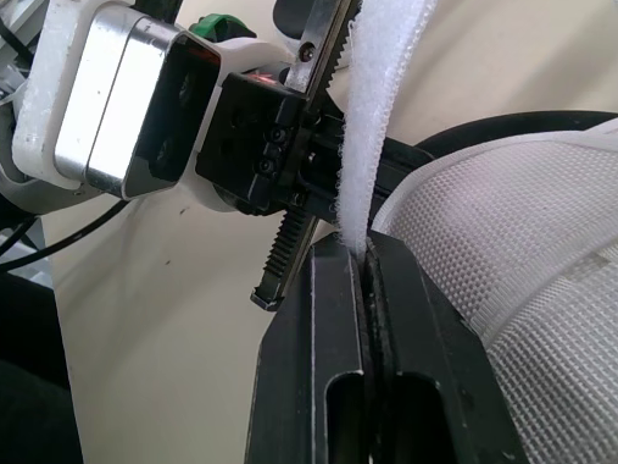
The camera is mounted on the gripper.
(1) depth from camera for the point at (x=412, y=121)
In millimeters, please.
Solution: 198 millimeters.
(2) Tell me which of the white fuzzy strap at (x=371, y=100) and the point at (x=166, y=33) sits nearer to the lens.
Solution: The white fuzzy strap at (x=371, y=100).
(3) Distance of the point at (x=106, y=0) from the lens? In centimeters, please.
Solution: 10.4 centimeters.
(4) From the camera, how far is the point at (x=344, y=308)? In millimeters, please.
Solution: 71 millimeters.
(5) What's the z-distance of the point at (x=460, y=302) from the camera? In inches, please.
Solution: 3.6 inches.
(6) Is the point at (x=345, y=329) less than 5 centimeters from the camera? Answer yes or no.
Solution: No.
